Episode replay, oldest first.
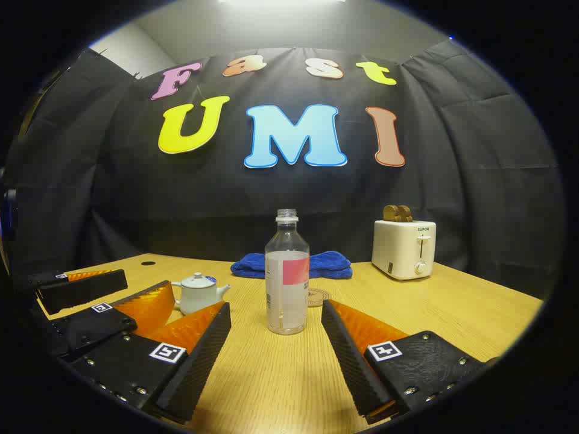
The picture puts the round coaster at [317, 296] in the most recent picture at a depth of 35.2 centimetres.
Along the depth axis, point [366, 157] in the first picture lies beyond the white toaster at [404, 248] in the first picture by 23.9 centimetres.
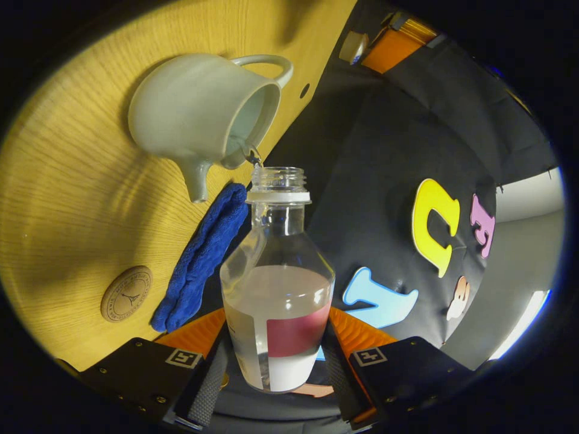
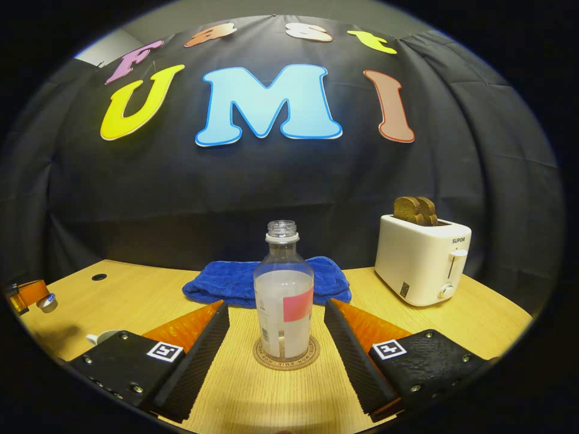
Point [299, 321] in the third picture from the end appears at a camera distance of 22.7 centimetres.
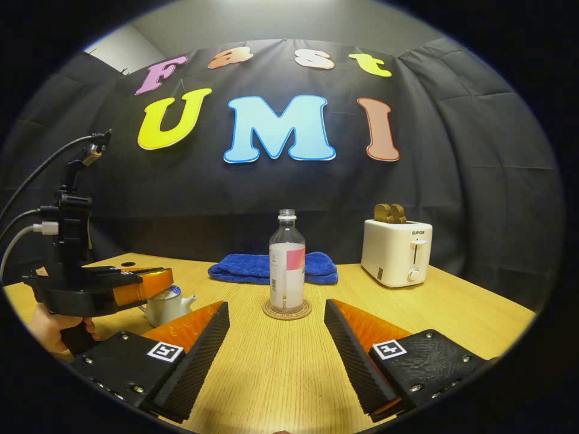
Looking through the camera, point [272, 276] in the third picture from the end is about 7.8 centimetres away.
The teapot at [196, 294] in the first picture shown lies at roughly 23.9 centimetres from the camera.
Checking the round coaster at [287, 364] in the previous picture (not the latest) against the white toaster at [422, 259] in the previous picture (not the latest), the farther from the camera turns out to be the white toaster.
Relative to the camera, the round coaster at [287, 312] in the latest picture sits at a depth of 28.7 centimetres.
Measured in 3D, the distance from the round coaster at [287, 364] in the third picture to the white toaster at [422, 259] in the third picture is 25.8 centimetres.
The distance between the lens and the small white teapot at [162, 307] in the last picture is 19.1 centimetres.
